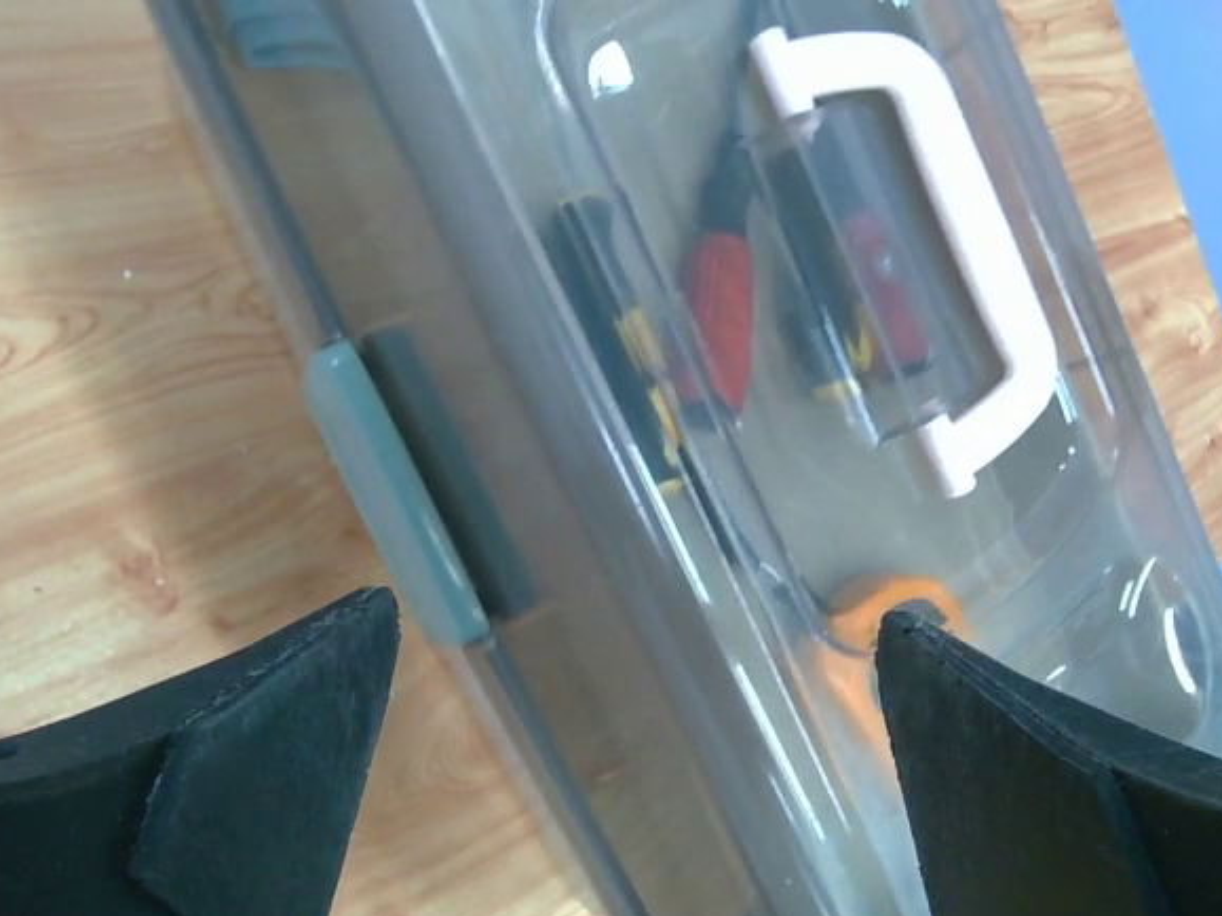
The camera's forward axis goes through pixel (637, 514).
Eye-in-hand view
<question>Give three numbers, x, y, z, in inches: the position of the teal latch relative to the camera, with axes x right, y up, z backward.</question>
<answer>(-2.8, 0.6, -8.6)</answer>
